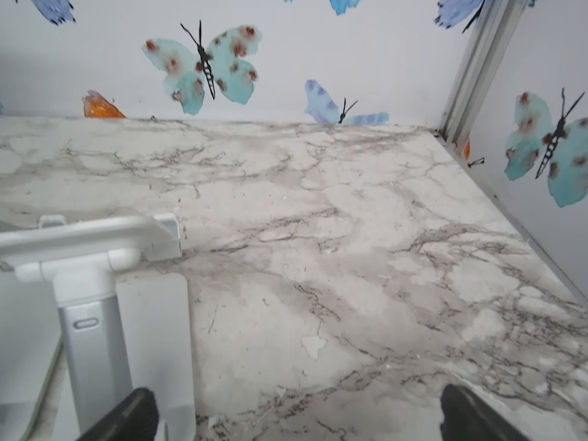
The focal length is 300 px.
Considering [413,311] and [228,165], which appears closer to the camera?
[413,311]

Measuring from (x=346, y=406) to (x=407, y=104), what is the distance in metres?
0.418

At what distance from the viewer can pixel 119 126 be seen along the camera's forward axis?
392mm

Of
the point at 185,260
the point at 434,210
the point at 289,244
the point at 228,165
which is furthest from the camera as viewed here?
the point at 228,165

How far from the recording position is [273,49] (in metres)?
0.408

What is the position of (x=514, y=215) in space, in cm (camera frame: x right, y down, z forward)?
(28.1, -0.5, 38.8)

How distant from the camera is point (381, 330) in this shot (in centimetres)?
20.6

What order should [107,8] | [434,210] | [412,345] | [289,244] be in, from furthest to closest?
[107,8]
[434,210]
[289,244]
[412,345]

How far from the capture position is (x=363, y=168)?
1.200 ft

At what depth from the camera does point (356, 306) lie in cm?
21.8

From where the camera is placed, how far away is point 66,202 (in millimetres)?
275

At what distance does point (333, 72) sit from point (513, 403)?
1.293ft

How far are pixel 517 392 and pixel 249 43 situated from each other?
1.407 feet

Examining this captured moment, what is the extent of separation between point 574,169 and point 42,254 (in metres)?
0.445

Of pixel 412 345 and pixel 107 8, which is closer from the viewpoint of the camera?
pixel 412 345

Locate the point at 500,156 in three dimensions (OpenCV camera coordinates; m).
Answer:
(0.278, -0.080, 0.413)

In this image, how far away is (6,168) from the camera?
0.305 m

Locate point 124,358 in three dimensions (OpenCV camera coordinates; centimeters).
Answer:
(-7.4, 5.6, 12.9)

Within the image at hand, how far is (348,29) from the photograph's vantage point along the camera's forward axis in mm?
403

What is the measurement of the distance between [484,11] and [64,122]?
1.824 ft

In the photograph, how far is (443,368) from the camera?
0.190m

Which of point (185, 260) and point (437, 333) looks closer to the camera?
point (437, 333)

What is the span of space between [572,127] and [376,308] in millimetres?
300
